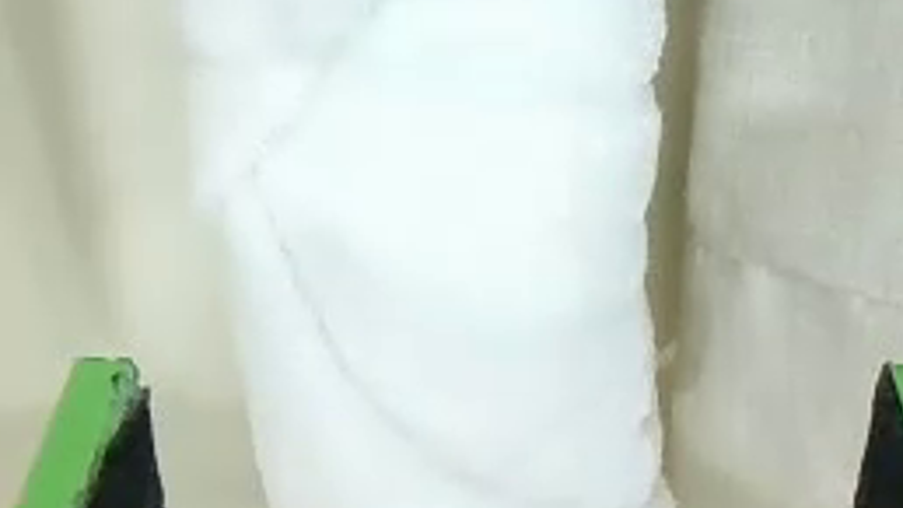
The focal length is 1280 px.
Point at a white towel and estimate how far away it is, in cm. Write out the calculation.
Position in the image: (428, 92)
Opposite edges: (193, 143), (657, 74)
Apparent size = sqrt((657 - 193)^2 + (143 - 74)^2) = 469 px
Physical size ≈ 7.4 cm
Depth = focal length * physical size / apparent size = 1280 * 7.4 / 469 = 20.2 cm
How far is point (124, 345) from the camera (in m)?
0.27
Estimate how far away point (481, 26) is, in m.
0.19
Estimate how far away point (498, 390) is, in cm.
20.8
